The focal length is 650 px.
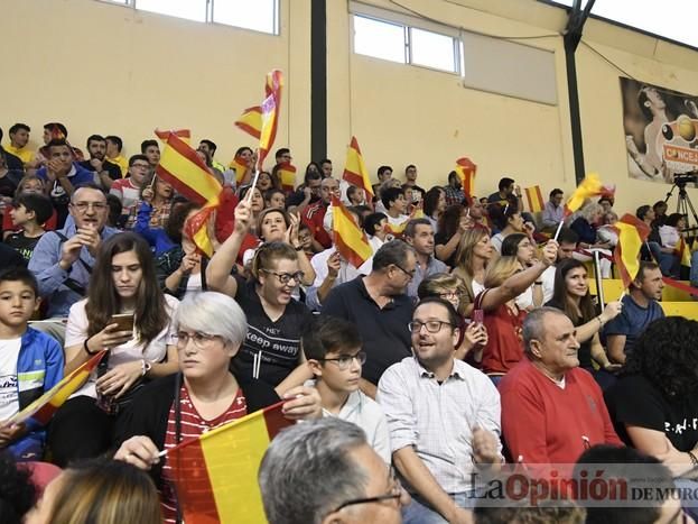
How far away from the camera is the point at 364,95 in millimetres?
9779

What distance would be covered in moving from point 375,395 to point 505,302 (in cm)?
108

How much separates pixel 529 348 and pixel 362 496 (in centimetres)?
173

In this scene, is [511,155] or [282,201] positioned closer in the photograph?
[282,201]

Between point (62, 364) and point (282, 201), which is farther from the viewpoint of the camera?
point (282, 201)

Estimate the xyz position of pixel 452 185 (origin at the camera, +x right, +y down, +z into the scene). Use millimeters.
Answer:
(1482, -1095, 9283)

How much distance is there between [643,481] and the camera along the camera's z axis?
176 centimetres

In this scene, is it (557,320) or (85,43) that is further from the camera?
(85,43)

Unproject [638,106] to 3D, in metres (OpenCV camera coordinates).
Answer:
(5.49, -2.96, 12.24)

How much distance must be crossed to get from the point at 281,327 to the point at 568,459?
1.33 metres

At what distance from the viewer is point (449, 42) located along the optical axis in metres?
10.7

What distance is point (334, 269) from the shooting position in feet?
14.7

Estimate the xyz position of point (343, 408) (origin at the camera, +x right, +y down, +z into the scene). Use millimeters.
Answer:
(-21, 549, 2420)

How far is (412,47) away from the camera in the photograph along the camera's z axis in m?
10.4

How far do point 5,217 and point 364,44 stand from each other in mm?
6487

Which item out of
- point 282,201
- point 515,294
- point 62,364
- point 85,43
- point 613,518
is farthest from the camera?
point 85,43

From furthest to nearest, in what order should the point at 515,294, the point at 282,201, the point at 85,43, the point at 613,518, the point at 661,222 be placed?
1. the point at 661,222
2. the point at 85,43
3. the point at 282,201
4. the point at 515,294
5. the point at 613,518

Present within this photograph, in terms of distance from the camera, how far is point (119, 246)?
270 centimetres

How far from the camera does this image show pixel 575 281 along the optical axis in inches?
158

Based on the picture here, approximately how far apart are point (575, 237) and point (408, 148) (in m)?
4.19

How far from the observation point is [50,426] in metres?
2.29

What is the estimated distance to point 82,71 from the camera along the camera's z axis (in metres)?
8.02

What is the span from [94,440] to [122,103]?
6.79m
